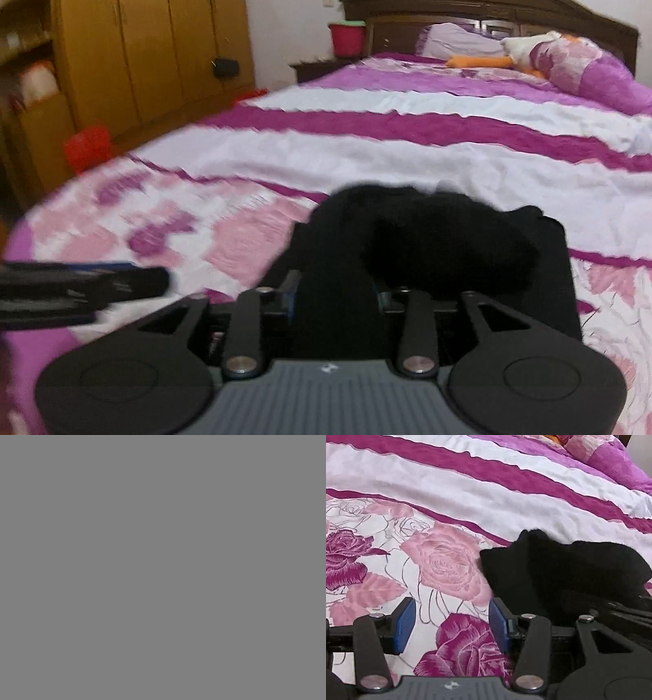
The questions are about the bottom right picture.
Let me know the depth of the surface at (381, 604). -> Approx. 19.8 cm
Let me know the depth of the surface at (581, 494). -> Approx. 66.9 cm
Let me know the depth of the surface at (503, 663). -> Approx. 20.2 cm
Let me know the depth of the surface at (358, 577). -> Approx. 20.8 cm
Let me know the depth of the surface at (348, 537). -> Approx. 24.8 cm
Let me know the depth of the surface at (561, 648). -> Approx. 10.2 cm
